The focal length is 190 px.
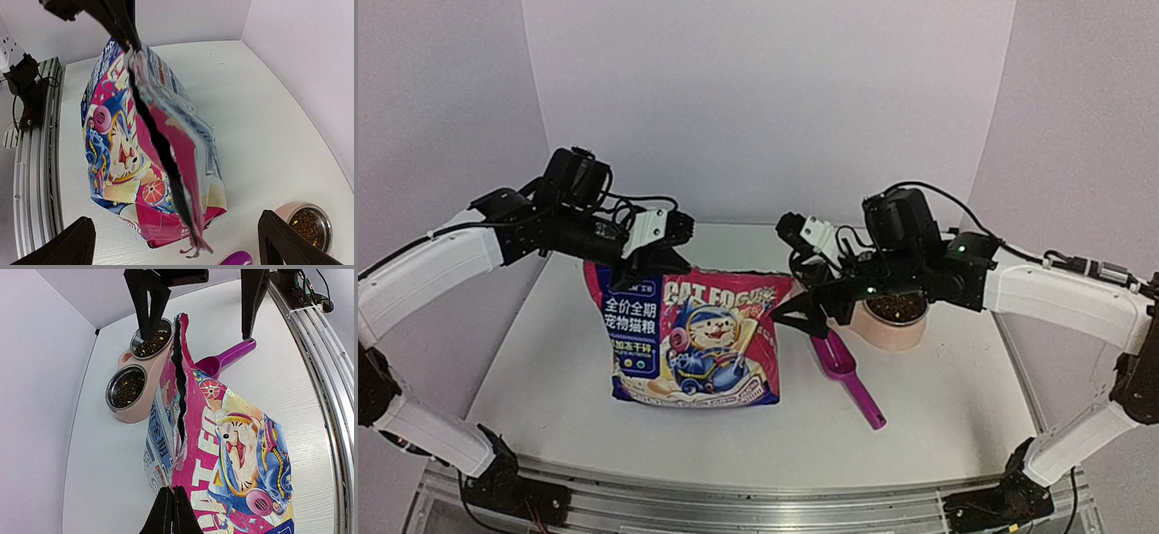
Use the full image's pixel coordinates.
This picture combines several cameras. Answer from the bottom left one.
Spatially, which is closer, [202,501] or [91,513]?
[202,501]

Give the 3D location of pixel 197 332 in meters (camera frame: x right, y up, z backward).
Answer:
(0.073, 0.192, -0.519)

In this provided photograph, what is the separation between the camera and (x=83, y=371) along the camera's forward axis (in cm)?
71.3

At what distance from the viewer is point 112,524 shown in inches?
14.89

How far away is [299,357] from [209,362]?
0.705 ft

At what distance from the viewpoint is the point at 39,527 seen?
37.7 centimetres

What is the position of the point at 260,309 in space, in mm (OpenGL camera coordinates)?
(253, 253, -457)

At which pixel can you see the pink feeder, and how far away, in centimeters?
(132, 415), 45.6 centimeters

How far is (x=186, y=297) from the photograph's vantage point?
0.620 m

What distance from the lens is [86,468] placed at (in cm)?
48.6

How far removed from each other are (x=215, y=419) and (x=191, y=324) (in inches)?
17.27

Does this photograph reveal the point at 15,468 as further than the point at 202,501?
Yes

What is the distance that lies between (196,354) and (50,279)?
27.01 inches

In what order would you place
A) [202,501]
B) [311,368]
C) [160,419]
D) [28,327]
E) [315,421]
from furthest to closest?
[28,327], [311,368], [315,421], [160,419], [202,501]

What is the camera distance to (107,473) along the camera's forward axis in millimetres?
449

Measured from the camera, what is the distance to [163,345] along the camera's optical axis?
0.485 meters

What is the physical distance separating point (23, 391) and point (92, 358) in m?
0.318

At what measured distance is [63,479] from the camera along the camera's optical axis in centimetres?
52.0
